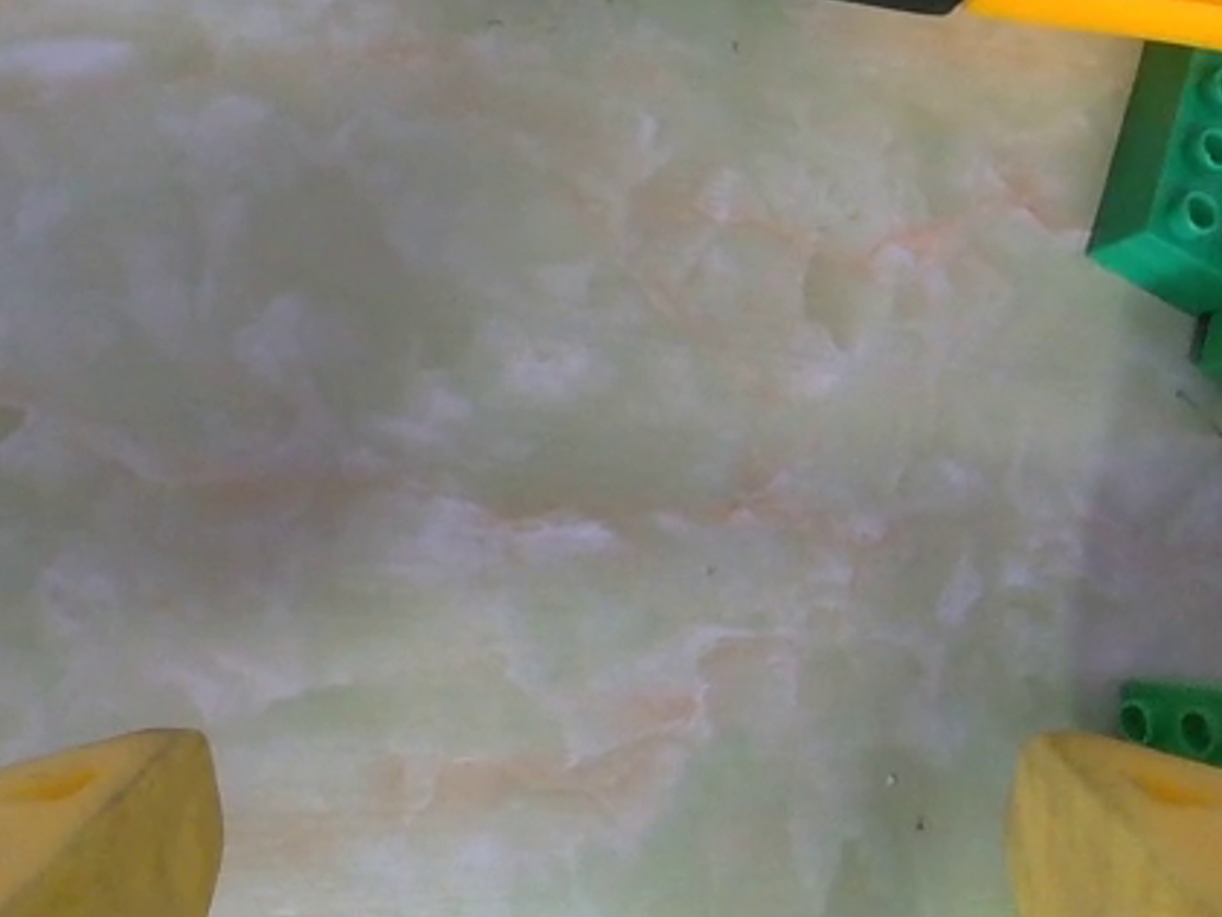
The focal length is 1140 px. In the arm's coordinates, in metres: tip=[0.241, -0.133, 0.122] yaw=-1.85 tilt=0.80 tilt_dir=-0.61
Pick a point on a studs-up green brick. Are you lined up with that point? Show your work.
Studs-up green brick: at (1214, 158)
Spot straight below the gripper: (413, 671)
Offset right in the picture: about 0.165 m
Offset up in the picture: about 0.108 m
Picture right, in the arm's axes = (cos(yaw), sin(yaw)) = (cos(-1.85), sin(-1.85)) = (-0.276, -0.961)
Picture up, in the arm's axes = (-sin(yaw), cos(yaw)) = (0.961, -0.276)
Move = offset right * picture right + offset up * picture up = 0.165 * (-0.276, -0.961) + 0.108 * (0.961, -0.276) = (0.058, -0.188) m
Target = tip + move = (0.241, -0.133) + (0.058, -0.188) = (0.299, -0.321) m
Distance to move = sqrt(0.058^2 + (-0.188)^2) = 0.197 m
Lined up (within 0.02 m)? 0.197 >= 0.02, so no
